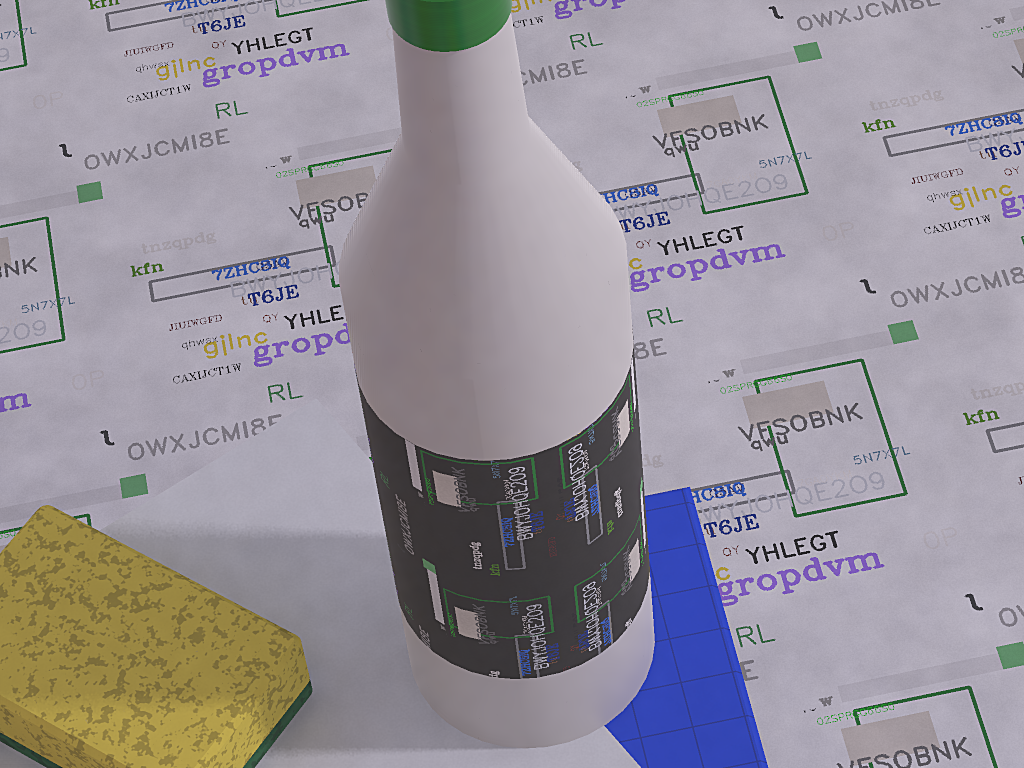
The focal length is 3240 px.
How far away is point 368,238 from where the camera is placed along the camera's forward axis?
2.723 feet

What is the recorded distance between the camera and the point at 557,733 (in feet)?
3.19

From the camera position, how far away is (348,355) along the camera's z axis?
1.90 meters

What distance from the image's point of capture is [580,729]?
97.4 cm

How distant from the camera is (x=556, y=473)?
34.15 inches

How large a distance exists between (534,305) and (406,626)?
0.18 meters

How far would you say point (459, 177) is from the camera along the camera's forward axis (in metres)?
0.80

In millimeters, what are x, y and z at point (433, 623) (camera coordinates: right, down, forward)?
(-23, 69, 937)

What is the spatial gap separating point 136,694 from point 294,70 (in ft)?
3.64

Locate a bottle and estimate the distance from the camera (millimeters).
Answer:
(499,396), 834 millimeters

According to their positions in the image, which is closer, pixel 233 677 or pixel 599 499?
pixel 599 499

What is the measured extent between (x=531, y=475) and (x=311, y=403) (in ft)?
0.69

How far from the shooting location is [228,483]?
3.423 feet

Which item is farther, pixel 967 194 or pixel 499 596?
pixel 967 194

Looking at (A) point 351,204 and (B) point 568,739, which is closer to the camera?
(B) point 568,739

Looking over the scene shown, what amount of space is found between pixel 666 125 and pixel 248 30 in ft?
0.92

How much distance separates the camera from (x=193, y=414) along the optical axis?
6.161 feet

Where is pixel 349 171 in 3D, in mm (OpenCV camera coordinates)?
(-99, -130, 1980)
